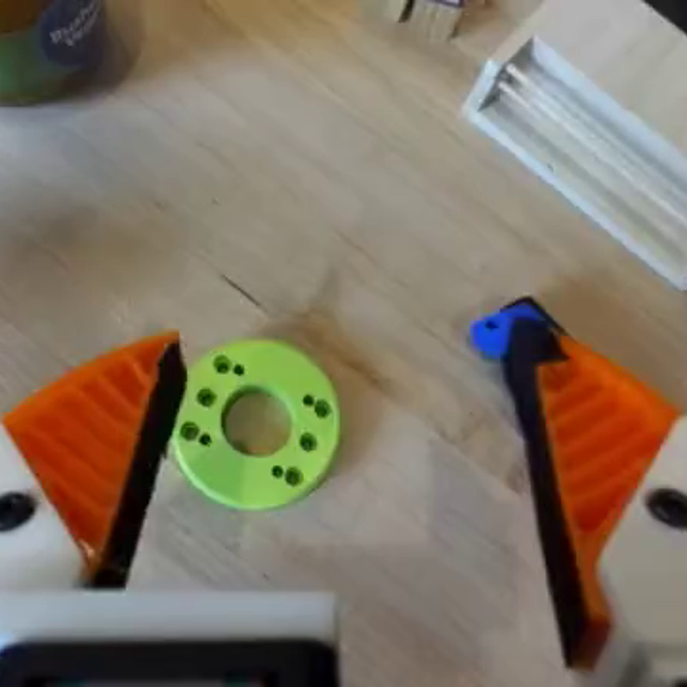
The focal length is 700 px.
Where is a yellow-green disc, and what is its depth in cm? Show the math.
Position in the image: (254, 420)
Edges: (255, 340), (255, 508)
Apparent span = 508 − 340 = 168 px
Actual span ≈ 9.0 cm
Distance = focal length × actual span ÷ apparent span = 700 × 9.0 ÷ 168 = 37.5 cm
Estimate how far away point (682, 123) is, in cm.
44.1
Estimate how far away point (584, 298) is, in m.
0.445
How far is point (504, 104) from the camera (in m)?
0.463
